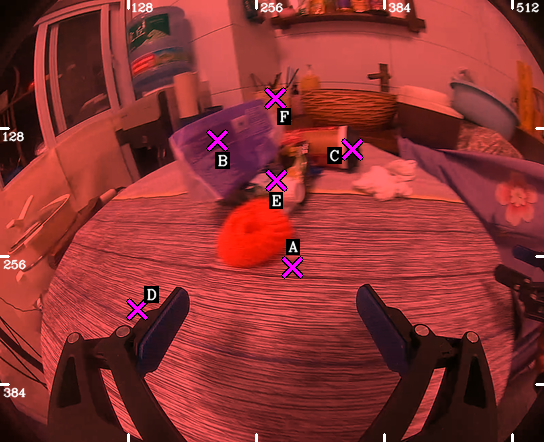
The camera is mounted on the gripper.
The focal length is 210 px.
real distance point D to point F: 0.851 meters
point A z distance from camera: 0.209 meters
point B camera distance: 0.228 meters
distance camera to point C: 0.319 meters
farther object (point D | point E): Point E
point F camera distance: 0.739 meters
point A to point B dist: 0.170 meters
